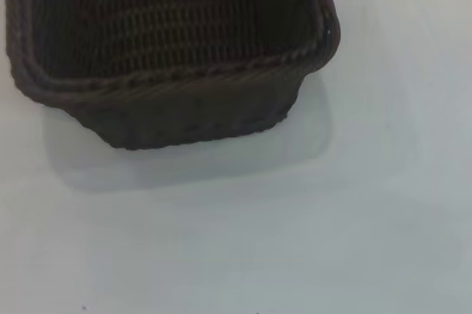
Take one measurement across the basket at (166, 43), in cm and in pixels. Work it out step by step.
Real size ≈ 19.9 cm
Opposite edges: (6, 39), (339, 39)
Size in pixels = 339 - 6 = 333 px
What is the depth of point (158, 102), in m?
0.440
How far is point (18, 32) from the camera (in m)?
0.434
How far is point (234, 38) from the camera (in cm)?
56.6
